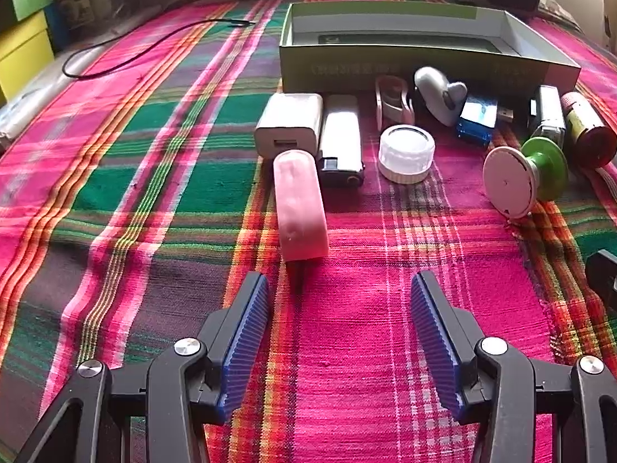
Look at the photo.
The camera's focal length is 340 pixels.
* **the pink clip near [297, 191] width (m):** 0.02
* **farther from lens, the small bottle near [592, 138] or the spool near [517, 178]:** small bottle
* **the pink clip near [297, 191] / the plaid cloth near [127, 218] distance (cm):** 10
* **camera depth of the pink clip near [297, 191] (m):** 0.13
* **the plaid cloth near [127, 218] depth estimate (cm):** 15
